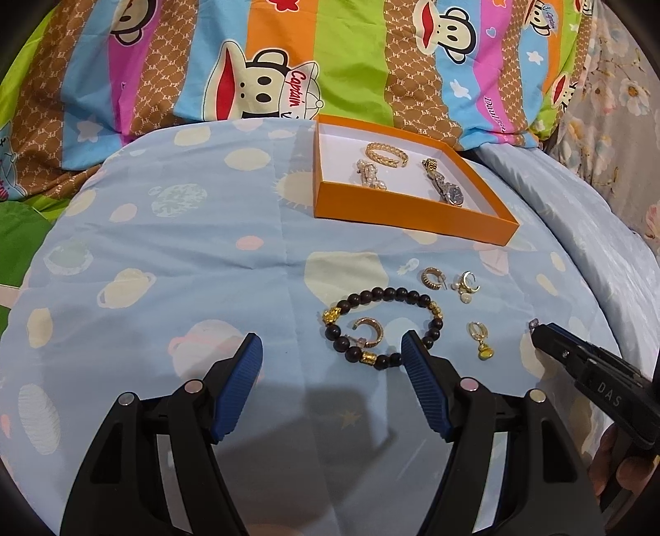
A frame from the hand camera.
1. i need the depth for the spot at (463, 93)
The camera depth at the spot at (463, 93) is 0.435 m.
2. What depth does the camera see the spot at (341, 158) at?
From where the picture was taken, the spot at (341, 158) is about 0.277 m away.
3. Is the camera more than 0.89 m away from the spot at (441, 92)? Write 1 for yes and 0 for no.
0
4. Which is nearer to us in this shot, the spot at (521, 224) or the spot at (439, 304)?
Of the spot at (521, 224) and the spot at (439, 304), the camera is closer to the spot at (439, 304).
